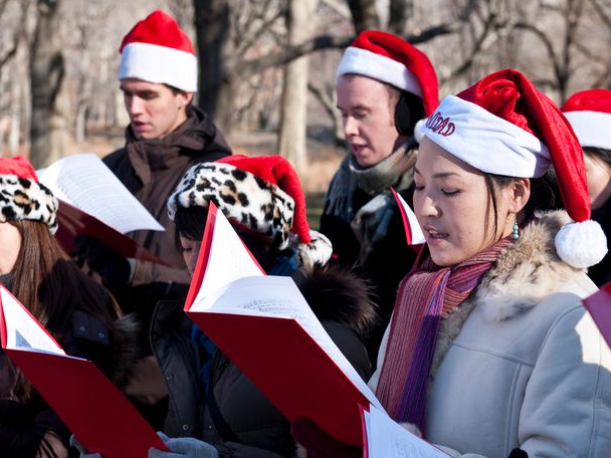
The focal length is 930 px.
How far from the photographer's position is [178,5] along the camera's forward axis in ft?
101

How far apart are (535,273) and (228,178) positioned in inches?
45.8

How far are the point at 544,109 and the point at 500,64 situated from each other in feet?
106

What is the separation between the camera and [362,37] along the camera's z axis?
3.93 m

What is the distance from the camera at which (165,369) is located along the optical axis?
2.78 meters

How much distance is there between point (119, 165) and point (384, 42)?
52.8 inches

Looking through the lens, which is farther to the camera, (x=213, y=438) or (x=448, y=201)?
(x=213, y=438)

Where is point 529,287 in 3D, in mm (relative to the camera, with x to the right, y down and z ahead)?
(480, 126, 1991)

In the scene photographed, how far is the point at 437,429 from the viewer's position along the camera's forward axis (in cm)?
206

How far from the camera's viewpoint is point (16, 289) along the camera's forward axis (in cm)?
306

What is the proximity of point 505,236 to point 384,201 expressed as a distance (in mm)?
1453

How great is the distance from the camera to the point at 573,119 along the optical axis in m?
3.83

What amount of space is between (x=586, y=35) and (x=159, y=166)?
39101 millimetres

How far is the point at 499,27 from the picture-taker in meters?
21.7

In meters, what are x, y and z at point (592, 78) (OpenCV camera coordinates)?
(12.91, -6.76, 41.86)

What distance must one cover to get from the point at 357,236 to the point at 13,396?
145cm

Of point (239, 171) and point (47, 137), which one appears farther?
point (47, 137)

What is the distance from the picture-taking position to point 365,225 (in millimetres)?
3653

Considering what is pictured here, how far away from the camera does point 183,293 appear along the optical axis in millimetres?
3473

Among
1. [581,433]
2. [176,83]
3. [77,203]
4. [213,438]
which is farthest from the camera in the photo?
[176,83]

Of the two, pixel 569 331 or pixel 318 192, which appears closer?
pixel 569 331

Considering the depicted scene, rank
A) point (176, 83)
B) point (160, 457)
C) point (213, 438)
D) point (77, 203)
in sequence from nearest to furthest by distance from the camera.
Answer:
point (160, 457)
point (213, 438)
point (77, 203)
point (176, 83)

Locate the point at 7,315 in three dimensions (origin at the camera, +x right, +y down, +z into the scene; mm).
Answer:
(-730, 213, 2299)
